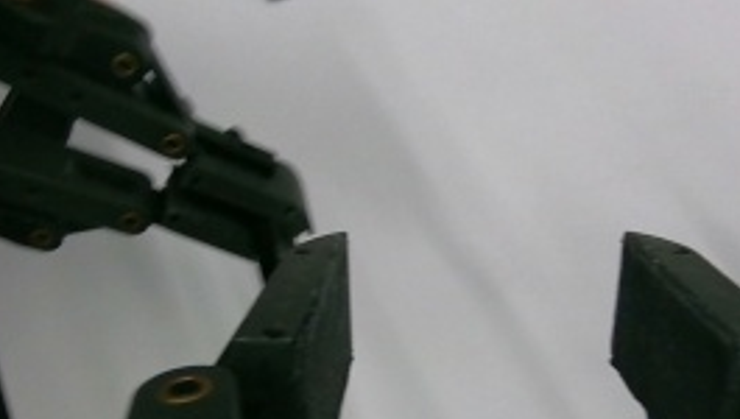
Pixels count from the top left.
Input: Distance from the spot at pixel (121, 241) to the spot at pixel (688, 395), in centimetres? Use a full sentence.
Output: In the real scene, the spot at pixel (688, 395) and the spot at pixel (121, 241) are separated by 25.2 cm, point to point.
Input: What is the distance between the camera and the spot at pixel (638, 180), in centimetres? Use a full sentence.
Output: The spot at pixel (638, 180) has a depth from the camera of 26.6 cm.
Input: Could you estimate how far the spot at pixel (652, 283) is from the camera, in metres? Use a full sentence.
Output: The z-distance from the camera to the spot at pixel (652, 283) is 0.085 m.
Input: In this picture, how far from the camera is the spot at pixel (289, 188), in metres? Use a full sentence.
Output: In this image, the depth of the spot at pixel (289, 188) is roughly 0.182 m.
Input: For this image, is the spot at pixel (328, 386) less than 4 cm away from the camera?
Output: No
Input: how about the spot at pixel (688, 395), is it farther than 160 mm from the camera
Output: No
